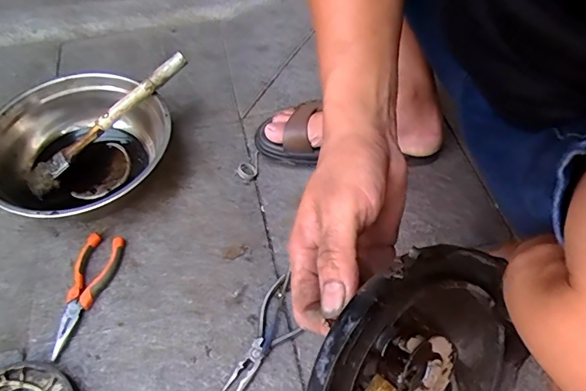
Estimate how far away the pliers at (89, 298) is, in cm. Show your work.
Opposite edges: (122, 237), (50, 359)
True size across the line of sight: about 17.2 cm
Apparent size = sqrt((122 - 50)^2 + (359 - 237)^2) = 142 px
Focal length: about 430 px
Depth = focal length * true size / apparent size = 430 * 17.2 / 142 = 52.1 cm
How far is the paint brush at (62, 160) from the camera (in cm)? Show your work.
Opposite edges: (31, 191), (178, 51)
True size across the line of sight: about 28.8 cm
Apparent size = sqrt((178 - 31)^2 + (191 - 51)^2) = 203 px
Depth = focal length * true size / apparent size = 430 * 28.8 / 203 = 61.0 cm
